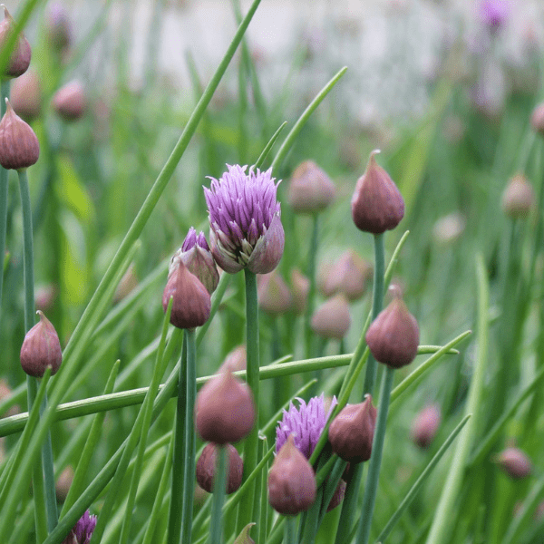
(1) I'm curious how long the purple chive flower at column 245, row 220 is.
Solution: 2.5 cm.
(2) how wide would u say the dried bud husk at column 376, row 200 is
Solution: 1.2 cm.
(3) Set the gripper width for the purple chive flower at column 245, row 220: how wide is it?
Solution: 1.6 cm.
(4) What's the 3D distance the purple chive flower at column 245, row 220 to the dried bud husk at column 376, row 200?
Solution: 3.1 cm.
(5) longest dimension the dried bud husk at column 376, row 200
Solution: 1.9 cm.
